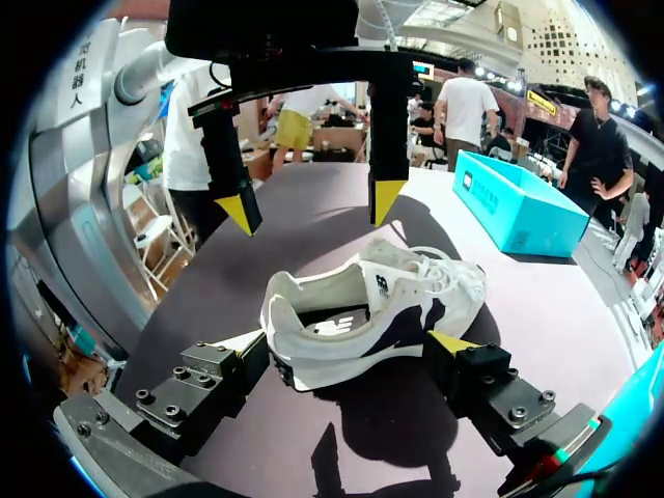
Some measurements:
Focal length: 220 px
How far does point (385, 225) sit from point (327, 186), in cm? 27.6 centimetres.
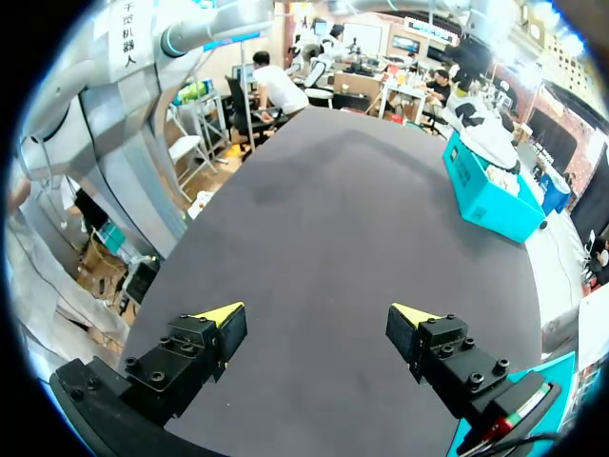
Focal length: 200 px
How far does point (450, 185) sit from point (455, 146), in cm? 15.6 centimetres.
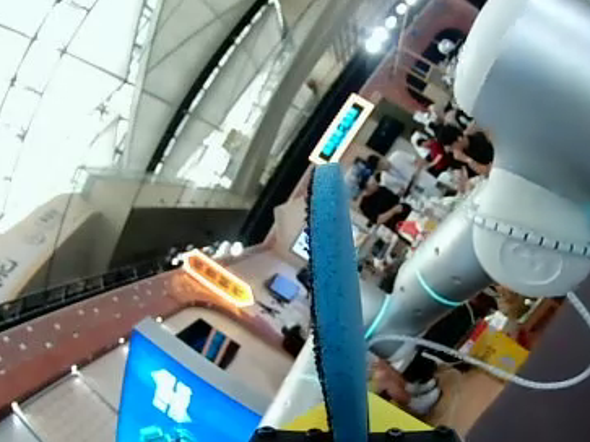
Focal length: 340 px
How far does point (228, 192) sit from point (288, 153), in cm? 140.0 centimetres.
